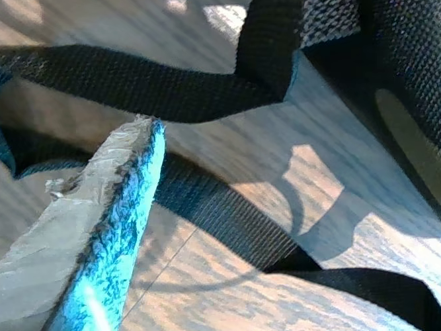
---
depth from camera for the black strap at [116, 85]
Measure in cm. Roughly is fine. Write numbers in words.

eighteen centimetres

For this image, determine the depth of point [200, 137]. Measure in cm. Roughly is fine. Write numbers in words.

twenty-two centimetres

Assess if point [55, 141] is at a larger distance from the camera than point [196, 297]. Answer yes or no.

no

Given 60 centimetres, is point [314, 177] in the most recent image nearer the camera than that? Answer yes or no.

yes

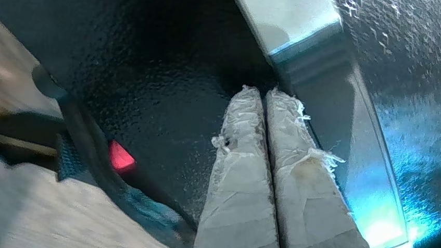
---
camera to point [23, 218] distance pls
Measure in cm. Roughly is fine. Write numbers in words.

thirty-seven centimetres

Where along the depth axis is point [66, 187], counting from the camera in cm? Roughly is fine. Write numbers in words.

thirty-five centimetres

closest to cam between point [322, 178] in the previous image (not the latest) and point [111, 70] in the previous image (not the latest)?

point [111, 70] in the previous image (not the latest)

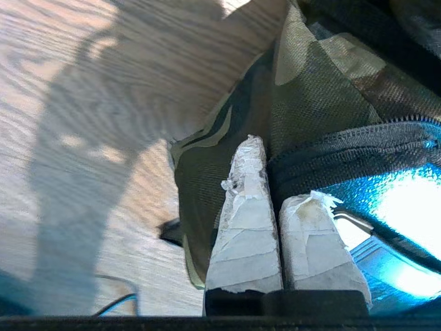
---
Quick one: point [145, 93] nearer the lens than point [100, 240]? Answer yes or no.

yes

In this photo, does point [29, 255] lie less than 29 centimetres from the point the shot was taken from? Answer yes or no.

no

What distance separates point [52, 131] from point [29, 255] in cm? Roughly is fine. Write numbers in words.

twenty-two centimetres

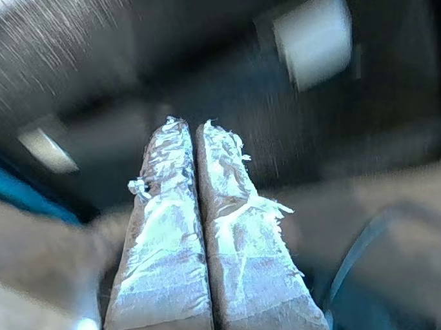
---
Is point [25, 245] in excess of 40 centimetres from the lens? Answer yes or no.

yes

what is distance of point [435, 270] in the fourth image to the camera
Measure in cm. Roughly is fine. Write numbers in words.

sixty-seven centimetres

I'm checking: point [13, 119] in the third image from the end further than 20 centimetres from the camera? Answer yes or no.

yes

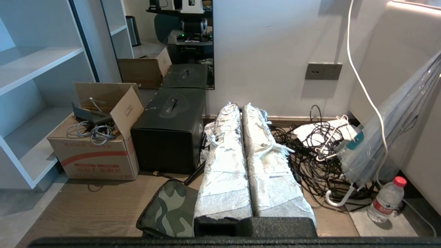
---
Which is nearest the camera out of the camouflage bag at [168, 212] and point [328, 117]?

the camouflage bag at [168, 212]

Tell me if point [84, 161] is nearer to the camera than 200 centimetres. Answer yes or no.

yes

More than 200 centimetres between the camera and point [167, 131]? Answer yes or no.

no

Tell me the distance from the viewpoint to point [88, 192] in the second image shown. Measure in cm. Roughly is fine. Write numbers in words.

thirty-five centimetres

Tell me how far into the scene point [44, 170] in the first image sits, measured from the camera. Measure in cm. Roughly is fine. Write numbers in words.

twenty-two centimetres

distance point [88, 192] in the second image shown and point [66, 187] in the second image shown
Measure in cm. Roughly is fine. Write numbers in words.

two centimetres

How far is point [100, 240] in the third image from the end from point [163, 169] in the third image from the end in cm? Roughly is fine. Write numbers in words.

sixteen centimetres

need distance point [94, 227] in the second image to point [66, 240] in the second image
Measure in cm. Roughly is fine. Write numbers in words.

four centimetres

